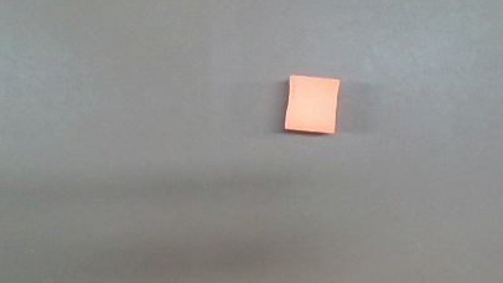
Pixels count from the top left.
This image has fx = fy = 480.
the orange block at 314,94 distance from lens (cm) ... 57
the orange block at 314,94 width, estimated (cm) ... 6
